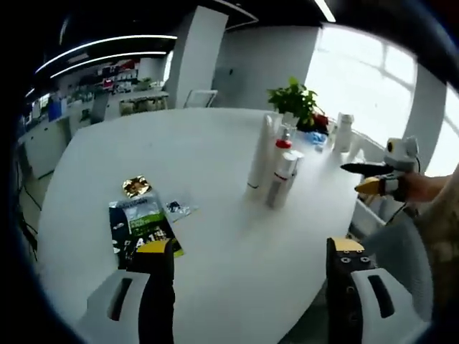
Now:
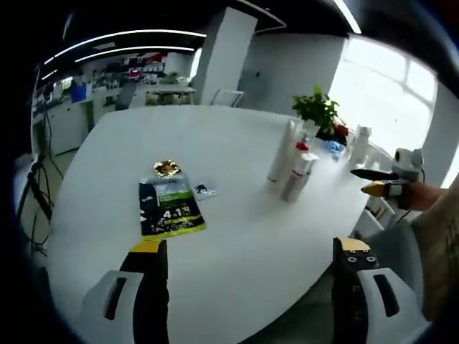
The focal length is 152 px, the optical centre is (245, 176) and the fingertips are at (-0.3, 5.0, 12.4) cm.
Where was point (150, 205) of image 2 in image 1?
[122, 232]
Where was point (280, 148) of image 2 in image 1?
[259, 148]
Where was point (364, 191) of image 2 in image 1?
[358, 190]
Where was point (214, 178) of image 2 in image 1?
[188, 192]
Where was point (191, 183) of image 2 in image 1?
[163, 200]
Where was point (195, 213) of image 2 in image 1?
[169, 237]
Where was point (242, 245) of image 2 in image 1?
[227, 268]
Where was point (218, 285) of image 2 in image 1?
[206, 316]
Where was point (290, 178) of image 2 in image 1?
[273, 184]
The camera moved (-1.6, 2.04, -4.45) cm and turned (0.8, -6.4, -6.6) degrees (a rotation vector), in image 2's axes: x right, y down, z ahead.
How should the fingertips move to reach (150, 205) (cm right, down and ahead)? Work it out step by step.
Match in image 1: (122, 232)
Lens distortion: too large to triangulate
Estimated depth ≈ 24.7 cm
Right of the camera ≈ -18.2 cm
Down from the camera ≈ 5.6 cm
From the fingertips = (right, down, depth) - fingertips = (-18.2, 5.6, 24.7) - (-0.3, 5.0, 12.4) = (-17.9, 0.6, 12.3) cm
Is that point where the fingertips would close? no
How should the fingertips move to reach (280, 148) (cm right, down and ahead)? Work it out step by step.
Match in image 1: (259, 148)
Lens distortion: small
With the camera's turn undone = (259, 148) rotated by (-0.8, 6.4, 6.6) degrees = (279, 153)
Disparity in y = 153 - 148 = 5 px, too small to triangulate
Estimated depth ≈ 31.8 cm
Right of the camera ≈ 7.7 cm
Down from the camera ≈ -5.9 cm
From the fingertips = (right, down, depth) - fingertips = (7.7, -5.9, 31.8) - (-0.3, 5.0, 12.4) = (8.0, -10.9, 19.4) cm
Is that point where the fingertips would close? no
